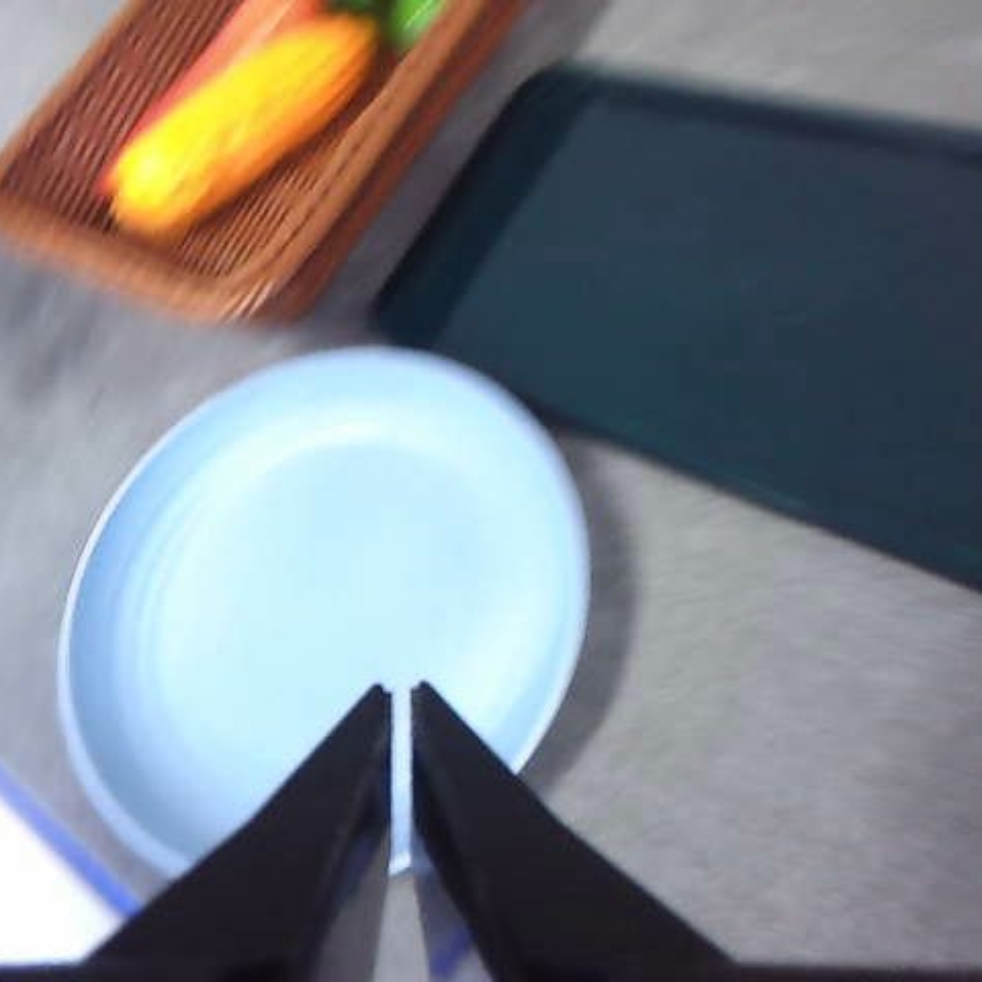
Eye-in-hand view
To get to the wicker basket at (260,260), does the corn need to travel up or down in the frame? Down
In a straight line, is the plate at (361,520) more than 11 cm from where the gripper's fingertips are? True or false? True
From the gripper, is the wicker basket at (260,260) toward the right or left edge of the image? Left
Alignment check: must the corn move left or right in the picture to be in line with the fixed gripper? Right
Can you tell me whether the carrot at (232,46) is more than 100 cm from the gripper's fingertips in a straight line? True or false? False
